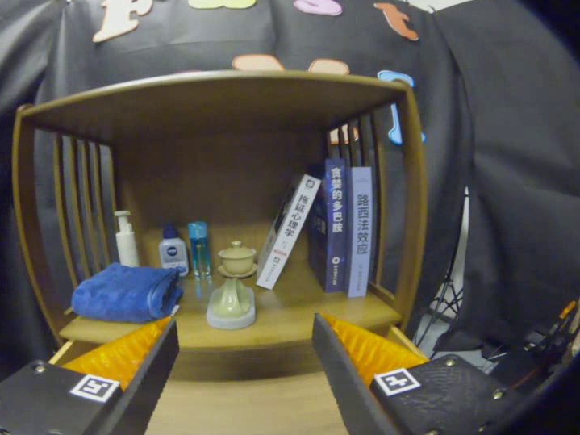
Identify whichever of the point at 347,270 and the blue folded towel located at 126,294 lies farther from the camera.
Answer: the point at 347,270
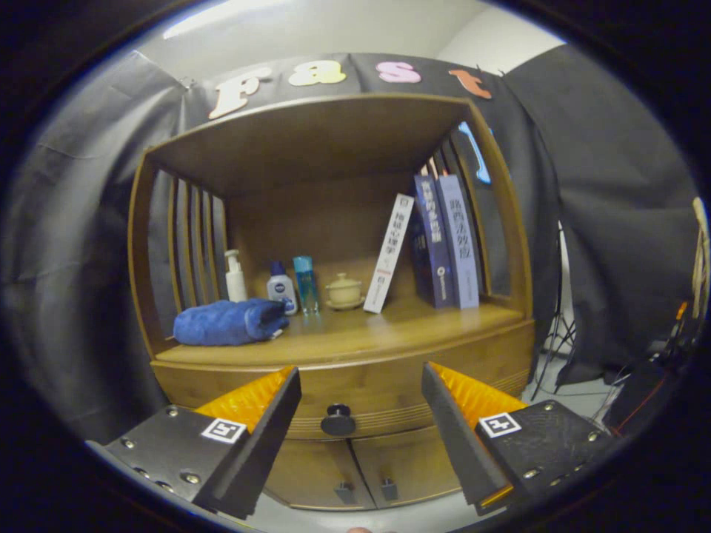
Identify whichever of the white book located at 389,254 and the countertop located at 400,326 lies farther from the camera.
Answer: the white book
